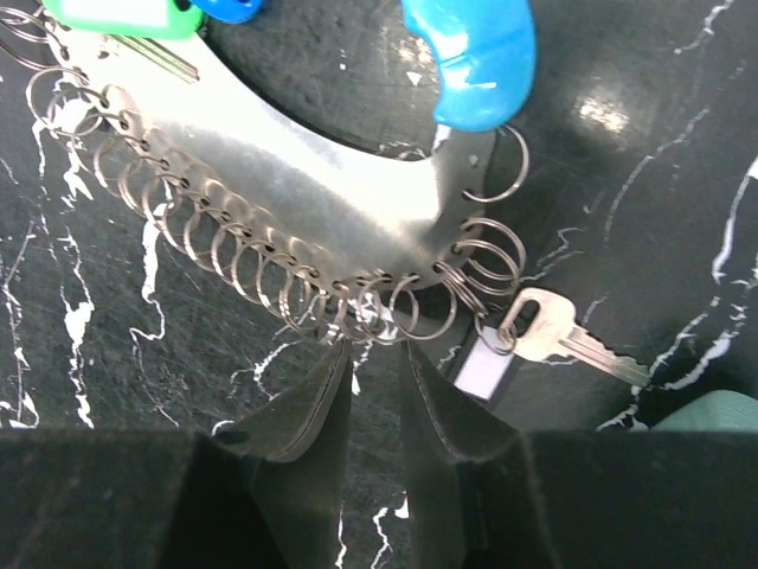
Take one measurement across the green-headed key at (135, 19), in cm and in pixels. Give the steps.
Actual span ≈ 4.4 cm
Endpoints: (57, 19), (201, 19)
Span in the image = 201 − 57 = 144 px
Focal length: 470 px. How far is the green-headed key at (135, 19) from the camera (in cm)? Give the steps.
Depth = focal length × actual span ÷ span in the image = 470 × 4.4 ÷ 144 = 14.4 cm
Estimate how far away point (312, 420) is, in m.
0.083
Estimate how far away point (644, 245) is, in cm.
13.9
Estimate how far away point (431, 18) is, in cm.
11.7
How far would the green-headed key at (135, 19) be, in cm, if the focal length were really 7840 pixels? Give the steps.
Depth = focal length × actual span ÷ span in the image = 7840 × 4.4 ÷ 144 = 239.6 cm
